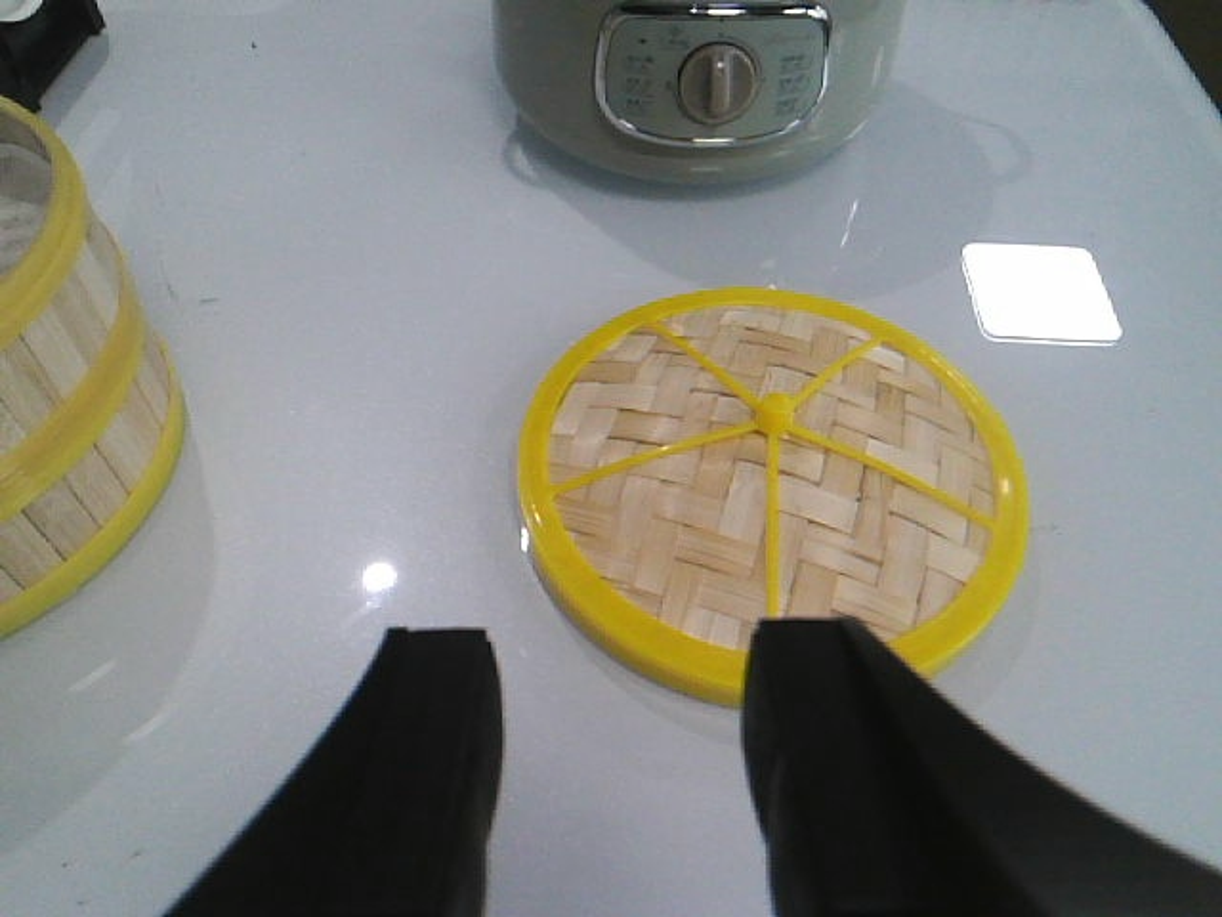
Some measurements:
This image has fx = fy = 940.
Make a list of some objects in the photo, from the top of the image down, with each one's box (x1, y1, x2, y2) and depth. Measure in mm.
gray slow cooker: [493, 0, 905, 183]; 483 mm
woven bamboo basket: [0, 99, 183, 636]; 366 mm
white square: [962, 243, 1123, 346]; 509 mm
round woven bamboo lid: [519, 288, 1027, 705]; 386 mm
black object: [743, 619, 1222, 917]; 84 mm
black object: [170, 630, 502, 917]; 78 mm

